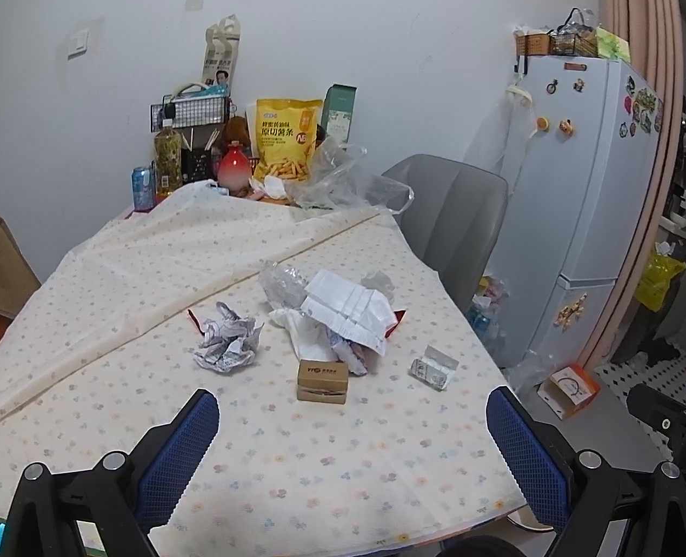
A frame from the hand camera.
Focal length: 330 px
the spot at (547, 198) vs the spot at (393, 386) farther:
spot at (547, 198)
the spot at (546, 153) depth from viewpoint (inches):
41.6
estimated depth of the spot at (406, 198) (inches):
28.4
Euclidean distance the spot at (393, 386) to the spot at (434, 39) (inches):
51.6
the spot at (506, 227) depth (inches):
52.7
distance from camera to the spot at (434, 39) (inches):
40.7
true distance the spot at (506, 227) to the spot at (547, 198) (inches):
10.7
